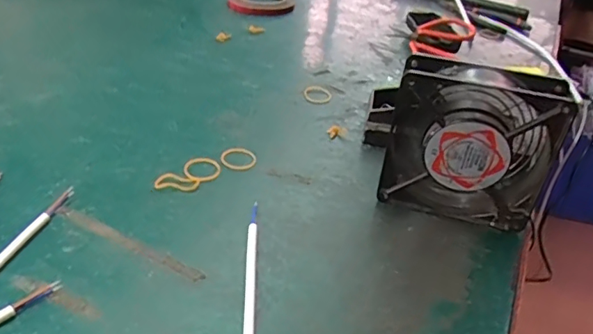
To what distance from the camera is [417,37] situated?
2.235 ft

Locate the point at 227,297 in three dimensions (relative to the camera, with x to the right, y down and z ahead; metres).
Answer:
(-0.045, 0.085, 0.330)

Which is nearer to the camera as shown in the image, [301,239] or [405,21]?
[301,239]

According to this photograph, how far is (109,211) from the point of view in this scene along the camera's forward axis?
39.2 cm

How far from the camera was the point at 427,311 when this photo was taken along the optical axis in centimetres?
33.4

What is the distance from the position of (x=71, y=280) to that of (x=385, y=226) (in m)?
0.231

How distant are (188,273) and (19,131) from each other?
0.821 feet

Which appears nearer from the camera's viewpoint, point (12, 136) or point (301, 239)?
point (301, 239)

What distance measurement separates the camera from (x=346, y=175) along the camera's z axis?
456 millimetres

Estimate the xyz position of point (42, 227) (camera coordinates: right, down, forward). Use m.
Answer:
(-0.186, 0.045, 0.369)

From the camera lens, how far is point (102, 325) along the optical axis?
1.003ft

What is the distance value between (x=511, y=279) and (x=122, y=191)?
0.309m

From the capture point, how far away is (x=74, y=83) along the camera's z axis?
566mm

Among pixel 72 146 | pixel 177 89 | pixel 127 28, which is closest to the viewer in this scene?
pixel 72 146

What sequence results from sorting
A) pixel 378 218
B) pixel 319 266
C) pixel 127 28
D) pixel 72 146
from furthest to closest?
pixel 127 28, pixel 72 146, pixel 378 218, pixel 319 266

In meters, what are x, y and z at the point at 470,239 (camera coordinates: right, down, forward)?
(0.137, 0.057, 0.397)

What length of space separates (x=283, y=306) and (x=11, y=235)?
0.668ft

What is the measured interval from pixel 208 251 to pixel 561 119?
26.3 centimetres

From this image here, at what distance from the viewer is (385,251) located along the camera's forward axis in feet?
1.247

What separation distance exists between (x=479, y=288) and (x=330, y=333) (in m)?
0.113

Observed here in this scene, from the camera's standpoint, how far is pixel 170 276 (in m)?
0.343

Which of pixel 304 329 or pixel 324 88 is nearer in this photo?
pixel 304 329

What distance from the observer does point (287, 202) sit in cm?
41.6
